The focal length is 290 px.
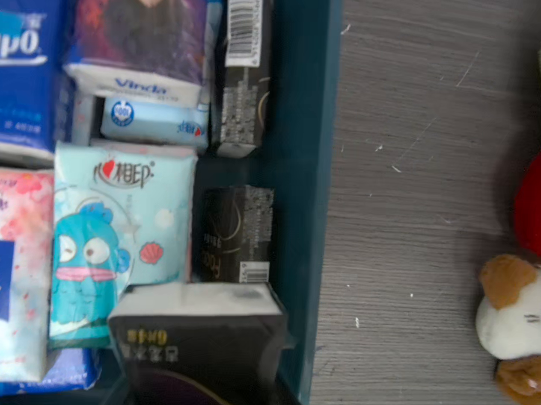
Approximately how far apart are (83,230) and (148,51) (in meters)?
0.07

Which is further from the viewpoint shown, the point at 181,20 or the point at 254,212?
the point at 254,212

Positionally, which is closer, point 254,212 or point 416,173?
point 254,212

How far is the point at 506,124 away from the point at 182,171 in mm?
235

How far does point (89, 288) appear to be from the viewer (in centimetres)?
9.3

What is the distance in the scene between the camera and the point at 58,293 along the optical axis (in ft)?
0.30

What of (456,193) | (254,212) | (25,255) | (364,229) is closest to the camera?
(25,255)

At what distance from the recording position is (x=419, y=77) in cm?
21.5

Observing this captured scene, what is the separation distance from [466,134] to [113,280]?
0.24 m

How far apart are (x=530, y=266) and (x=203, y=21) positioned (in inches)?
9.06

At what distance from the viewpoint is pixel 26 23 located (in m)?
0.09

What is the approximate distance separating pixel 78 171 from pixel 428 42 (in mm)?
224

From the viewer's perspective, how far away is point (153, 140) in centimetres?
12.5

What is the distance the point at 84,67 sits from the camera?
0.09 meters

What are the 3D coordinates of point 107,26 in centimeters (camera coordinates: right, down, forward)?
(-5.7, -5.8, 9.3)

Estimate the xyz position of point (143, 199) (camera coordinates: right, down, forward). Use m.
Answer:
(-0.047, -0.001, 0.099)

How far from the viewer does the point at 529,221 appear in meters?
0.22

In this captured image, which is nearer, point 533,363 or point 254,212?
point 254,212

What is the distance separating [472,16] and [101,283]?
271 mm

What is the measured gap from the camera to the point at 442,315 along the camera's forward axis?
0.23m

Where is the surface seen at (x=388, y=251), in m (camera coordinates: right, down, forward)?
(0.074, 0.031, 0.211)

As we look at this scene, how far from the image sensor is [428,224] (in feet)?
0.72

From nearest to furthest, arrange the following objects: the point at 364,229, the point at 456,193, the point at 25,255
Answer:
1. the point at 25,255
2. the point at 364,229
3. the point at 456,193
